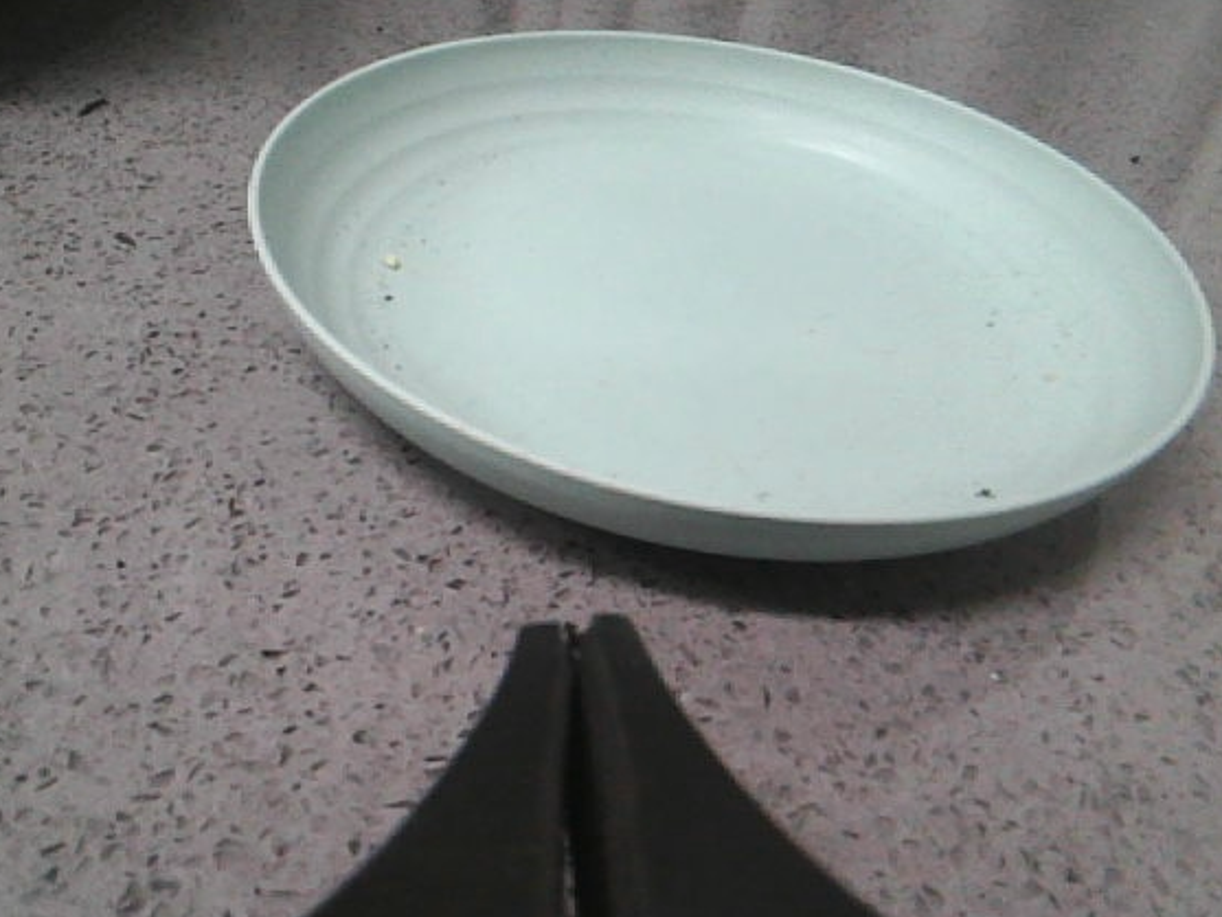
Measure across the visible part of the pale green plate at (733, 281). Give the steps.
Actual size ~ 18.2 cm
Edge pixels: (249, 208), (1208, 391)
Apparent size = sqrt((1208 - 249)**2 + (391 - 208)**2) = 976 px
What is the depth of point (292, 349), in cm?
22.4
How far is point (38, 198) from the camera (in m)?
0.261
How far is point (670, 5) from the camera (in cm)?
43.0
